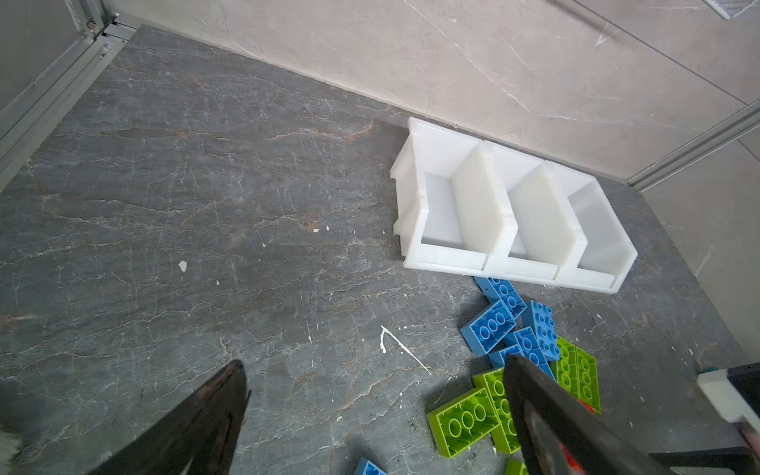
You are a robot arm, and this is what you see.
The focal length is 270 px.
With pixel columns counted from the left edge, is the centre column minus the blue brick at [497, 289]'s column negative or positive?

Negative.

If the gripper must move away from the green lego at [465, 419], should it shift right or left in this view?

Left.

